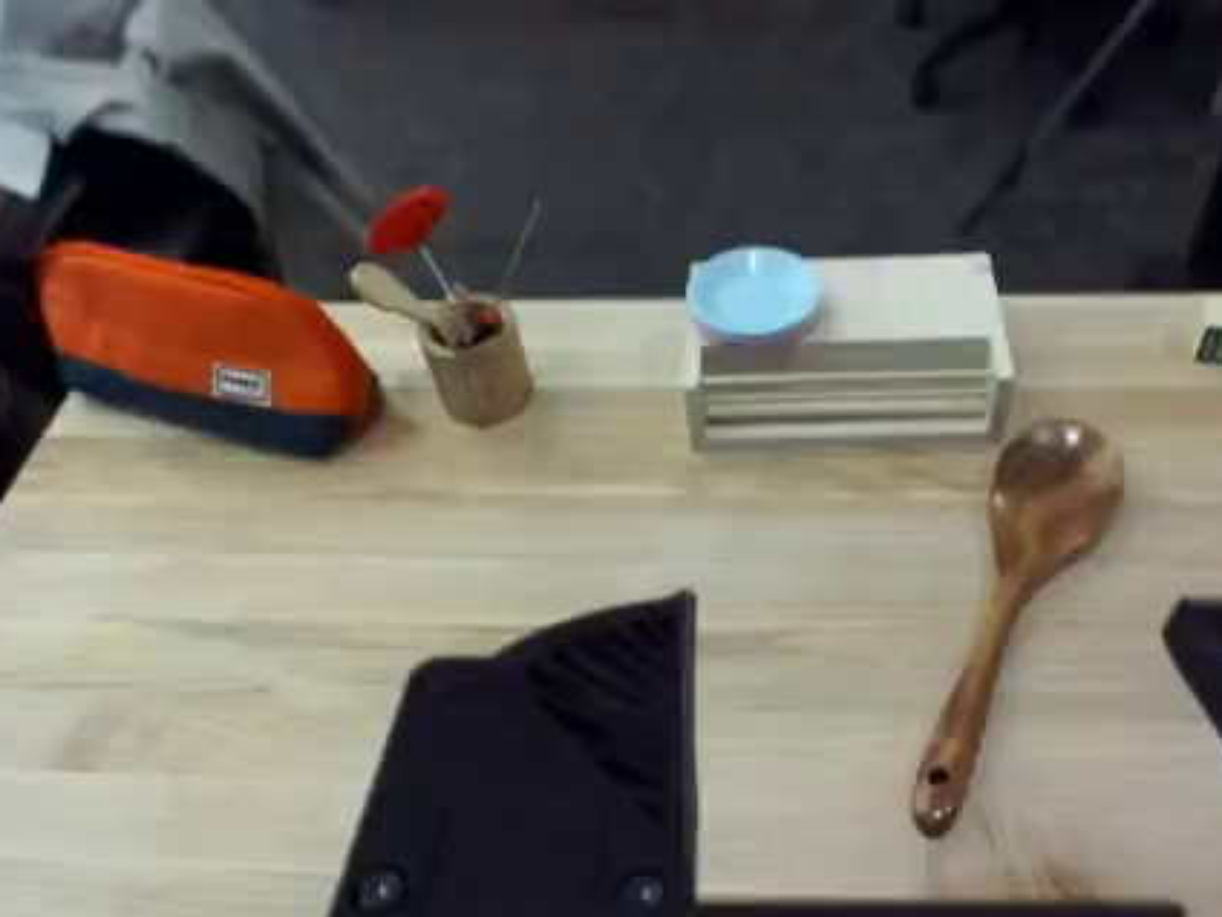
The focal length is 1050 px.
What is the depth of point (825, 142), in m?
2.388
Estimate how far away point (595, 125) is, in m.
2.511
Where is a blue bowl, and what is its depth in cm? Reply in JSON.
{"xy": [753, 292], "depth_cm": 61.5}
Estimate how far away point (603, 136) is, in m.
2.481
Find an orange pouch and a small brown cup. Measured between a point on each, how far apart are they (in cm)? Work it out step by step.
Orange pouch: at (191, 344), depth ≈ 63.3 cm
Small brown cup: at (474, 364), depth ≈ 62.8 cm
Gap across the image ≈ 17.2 cm
Depth gap = 63.3 − 62.8 = 0.5 cm
Total distance = √(gap across the image² + depth gap²) = √(17.2² + 0.5²) = 17.2 cm
